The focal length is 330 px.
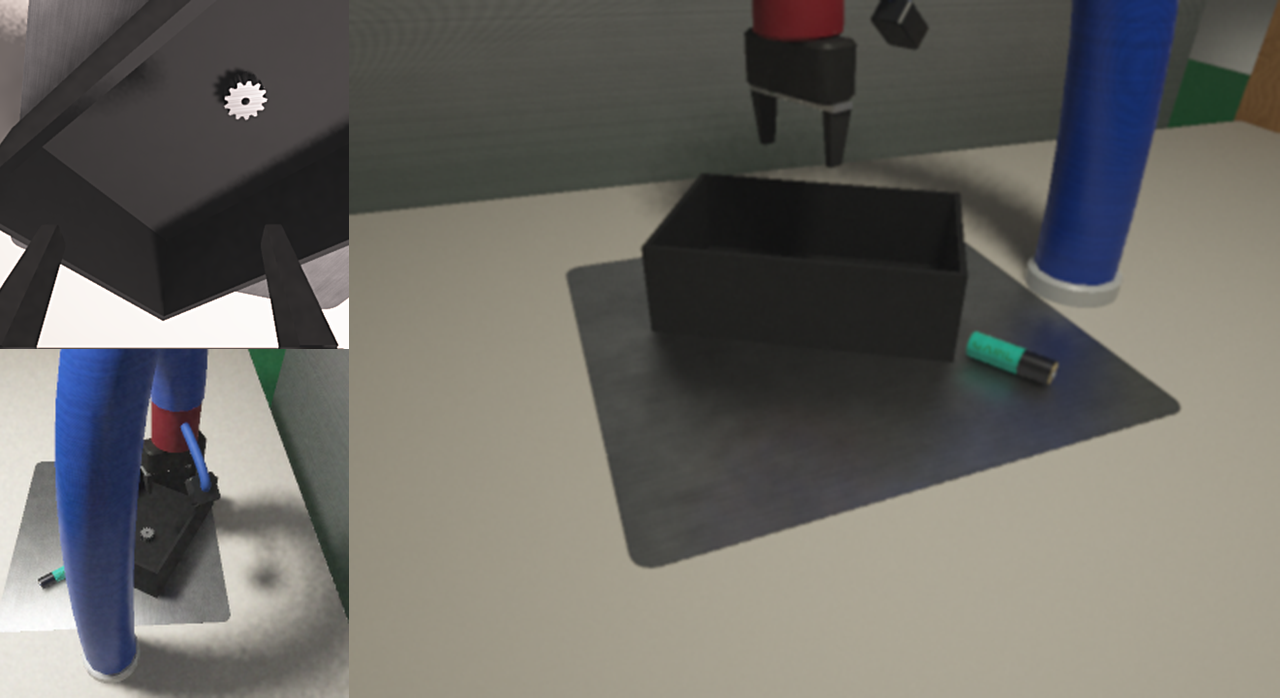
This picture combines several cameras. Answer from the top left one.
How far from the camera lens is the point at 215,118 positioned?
0.238 metres

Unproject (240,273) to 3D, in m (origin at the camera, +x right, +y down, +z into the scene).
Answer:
(0.049, 0.074, 0.243)

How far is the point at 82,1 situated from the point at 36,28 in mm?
34

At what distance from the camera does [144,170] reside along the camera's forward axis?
0.887 feet

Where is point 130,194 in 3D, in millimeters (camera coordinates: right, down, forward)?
(-38, 17, 287)

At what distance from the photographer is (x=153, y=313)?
0.870ft

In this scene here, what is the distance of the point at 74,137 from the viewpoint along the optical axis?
9.84 inches

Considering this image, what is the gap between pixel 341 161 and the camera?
245 mm

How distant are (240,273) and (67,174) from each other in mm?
154

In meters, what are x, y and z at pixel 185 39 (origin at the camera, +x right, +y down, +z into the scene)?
(0.007, -0.083, 0.202)

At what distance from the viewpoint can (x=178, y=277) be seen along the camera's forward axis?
0.285 metres

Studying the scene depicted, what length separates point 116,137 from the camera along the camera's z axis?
0.249m

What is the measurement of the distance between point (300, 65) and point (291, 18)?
3.1 cm

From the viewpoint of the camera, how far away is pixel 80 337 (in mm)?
474

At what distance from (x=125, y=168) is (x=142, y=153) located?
2.1 cm

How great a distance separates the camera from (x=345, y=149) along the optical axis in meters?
0.249
